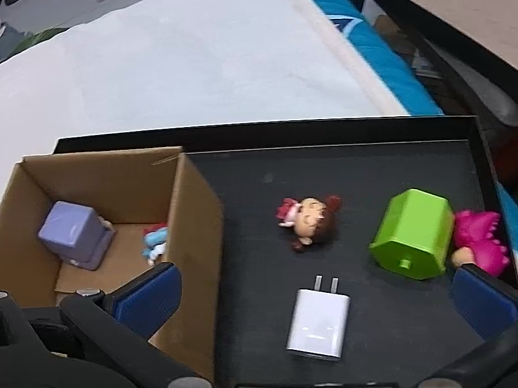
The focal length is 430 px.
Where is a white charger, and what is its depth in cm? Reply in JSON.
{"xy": [320, 324], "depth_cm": 28.5}
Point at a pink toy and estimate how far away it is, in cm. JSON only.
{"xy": [481, 239], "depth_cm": 30.8}
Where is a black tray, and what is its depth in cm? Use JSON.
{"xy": [259, 164], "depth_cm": 38.7}
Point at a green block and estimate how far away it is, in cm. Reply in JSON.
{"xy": [413, 241], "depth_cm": 28.8}
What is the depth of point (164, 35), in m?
0.503
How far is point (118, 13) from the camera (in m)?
0.542
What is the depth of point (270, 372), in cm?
28.4
